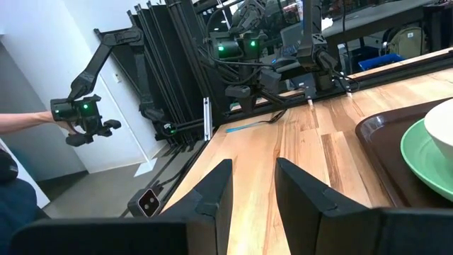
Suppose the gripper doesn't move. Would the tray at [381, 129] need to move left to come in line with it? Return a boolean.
true
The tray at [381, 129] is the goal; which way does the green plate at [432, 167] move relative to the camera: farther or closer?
farther
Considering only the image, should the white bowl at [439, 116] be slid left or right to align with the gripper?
left
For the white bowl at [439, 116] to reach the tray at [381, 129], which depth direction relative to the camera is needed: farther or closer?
farther
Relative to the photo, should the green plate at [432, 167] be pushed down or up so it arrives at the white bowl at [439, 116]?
up
